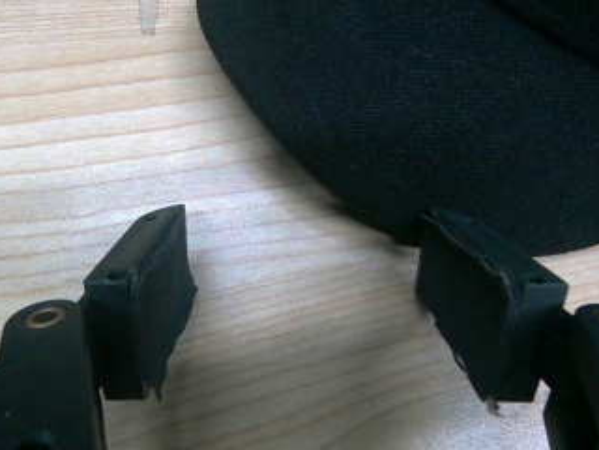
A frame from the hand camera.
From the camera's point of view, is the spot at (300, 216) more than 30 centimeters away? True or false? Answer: false
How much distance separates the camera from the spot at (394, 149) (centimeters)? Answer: 12.4
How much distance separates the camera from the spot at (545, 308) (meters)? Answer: 0.072
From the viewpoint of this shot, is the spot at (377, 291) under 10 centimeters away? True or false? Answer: false
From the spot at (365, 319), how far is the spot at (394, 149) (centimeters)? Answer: 5.3
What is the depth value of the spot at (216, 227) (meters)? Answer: 0.135
